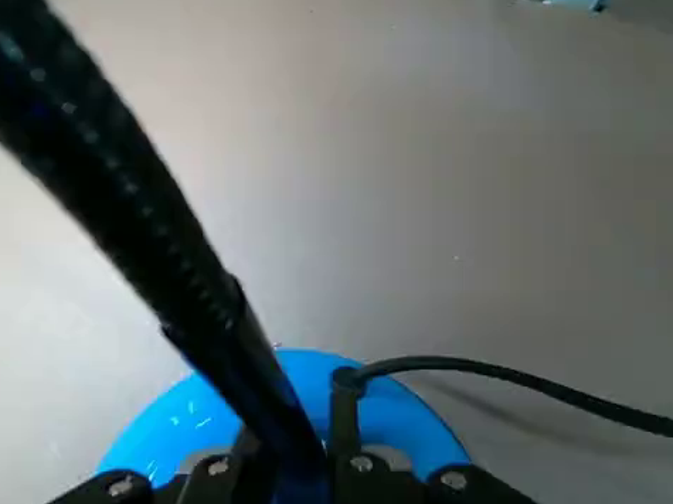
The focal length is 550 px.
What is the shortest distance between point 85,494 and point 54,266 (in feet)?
0.561

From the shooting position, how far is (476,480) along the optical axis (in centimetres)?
10.2

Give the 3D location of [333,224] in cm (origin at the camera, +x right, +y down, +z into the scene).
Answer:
(-0.1, -1.2, 23.4)

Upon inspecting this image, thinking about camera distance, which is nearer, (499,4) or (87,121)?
(87,121)

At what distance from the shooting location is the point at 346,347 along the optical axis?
20.8 centimetres

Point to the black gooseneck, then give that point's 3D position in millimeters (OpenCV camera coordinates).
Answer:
(70, 152), at (-22, -8, 46)

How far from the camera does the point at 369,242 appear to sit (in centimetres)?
22.6

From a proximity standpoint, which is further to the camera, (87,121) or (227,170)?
(227,170)

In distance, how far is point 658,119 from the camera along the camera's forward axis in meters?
0.229

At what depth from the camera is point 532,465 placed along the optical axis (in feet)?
0.590

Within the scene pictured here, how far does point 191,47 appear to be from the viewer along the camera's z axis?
0.986 ft

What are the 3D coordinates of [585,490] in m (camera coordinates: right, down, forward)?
(0.078, 0.075, 0.174)

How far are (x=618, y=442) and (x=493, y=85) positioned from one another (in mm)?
159

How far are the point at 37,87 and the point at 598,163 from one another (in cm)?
22.7

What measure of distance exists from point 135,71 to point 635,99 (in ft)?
0.832

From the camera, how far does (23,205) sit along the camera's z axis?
10.56 inches

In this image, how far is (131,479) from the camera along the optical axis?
0.353ft
